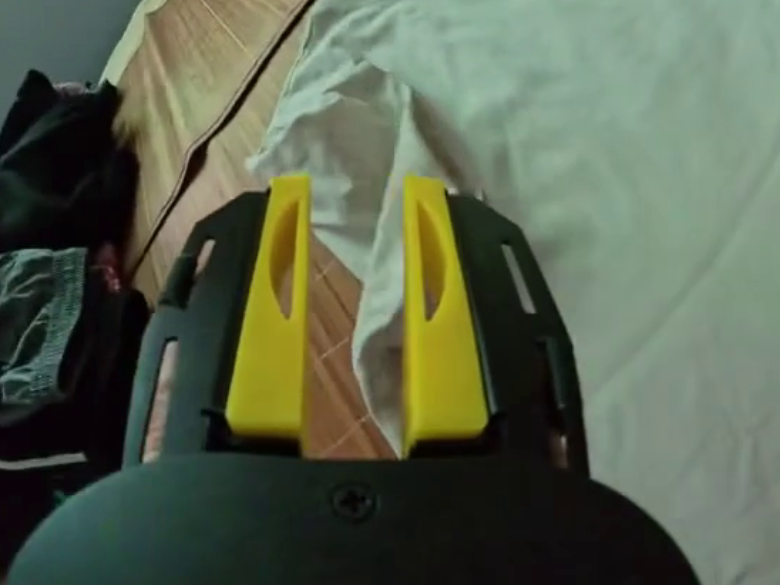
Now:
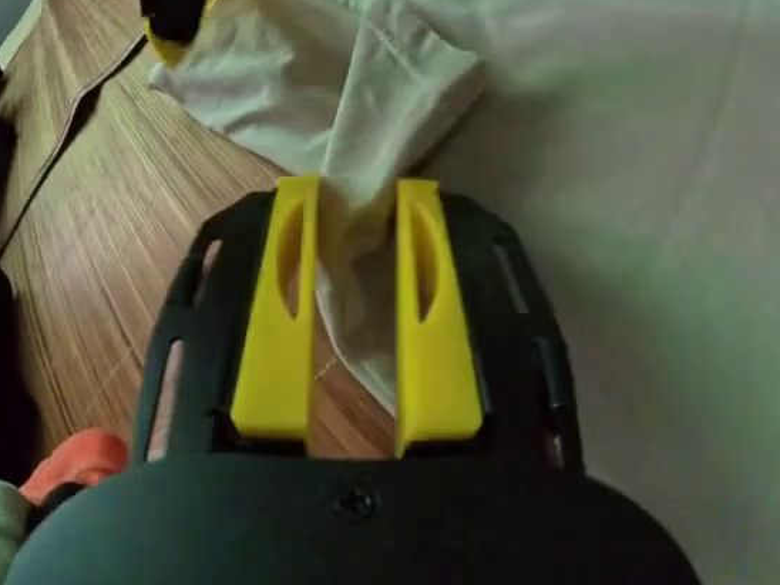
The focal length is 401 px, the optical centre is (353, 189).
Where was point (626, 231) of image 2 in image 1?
[582, 370]
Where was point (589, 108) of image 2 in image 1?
[582, 261]
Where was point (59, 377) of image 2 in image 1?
hidden
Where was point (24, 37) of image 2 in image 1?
[131, 55]
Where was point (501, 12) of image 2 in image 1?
[530, 145]
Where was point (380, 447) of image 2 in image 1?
hidden
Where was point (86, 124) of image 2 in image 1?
[199, 175]
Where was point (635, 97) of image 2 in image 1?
[624, 256]
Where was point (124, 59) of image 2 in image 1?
[226, 116]
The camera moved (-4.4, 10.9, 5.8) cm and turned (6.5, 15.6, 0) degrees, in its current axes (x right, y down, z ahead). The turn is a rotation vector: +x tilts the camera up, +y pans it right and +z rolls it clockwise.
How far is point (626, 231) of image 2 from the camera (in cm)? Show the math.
Match in image 1: (582, 370)
Lens distortion: too large to triangulate
Estimated depth ≈ 15.2 cm
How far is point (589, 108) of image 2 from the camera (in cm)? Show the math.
Match in image 1: (582, 261)
Lens distortion: too large to triangulate
Estimated depth ≈ 17.8 cm
